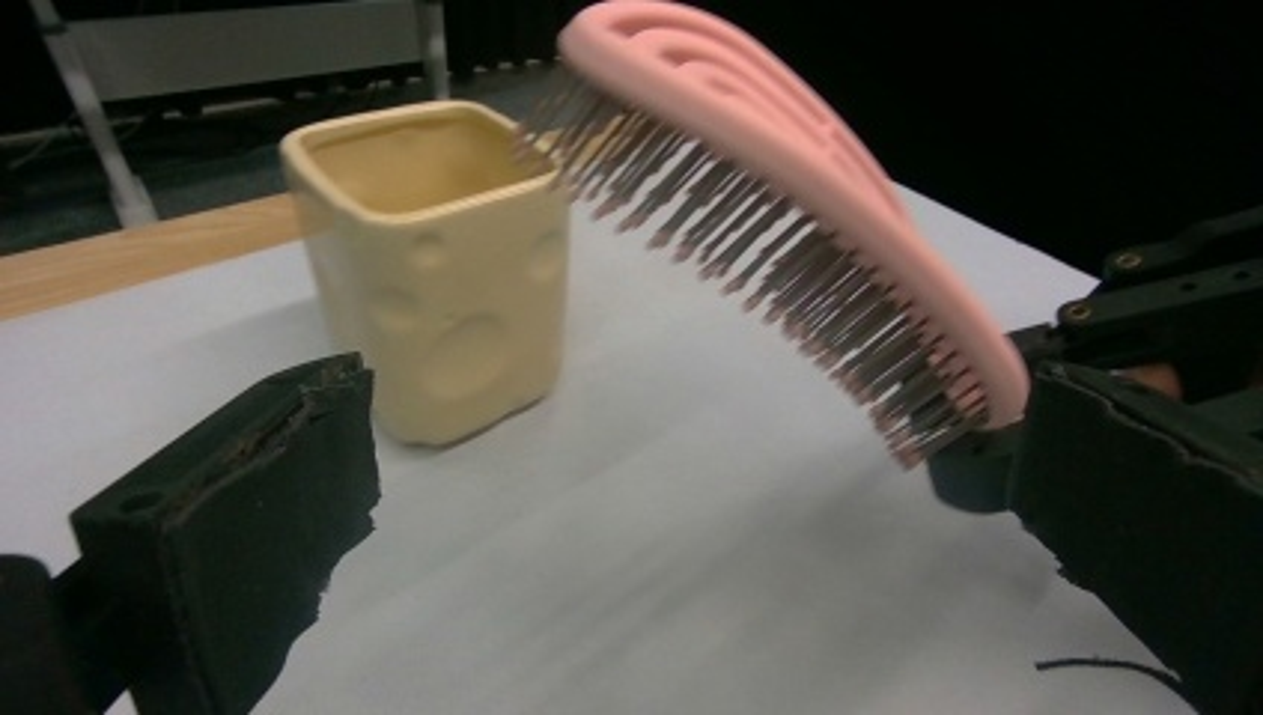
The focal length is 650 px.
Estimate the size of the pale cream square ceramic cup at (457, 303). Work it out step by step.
Real size: about 12.9 cm
Endpoints: (403, 108), (491, 421)
Size in the image = sqrt((491 - 403)^2 + (421 - 108)^2) = 325 px
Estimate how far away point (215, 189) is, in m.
1.56
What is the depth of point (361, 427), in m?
0.08
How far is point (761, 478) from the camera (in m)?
0.28
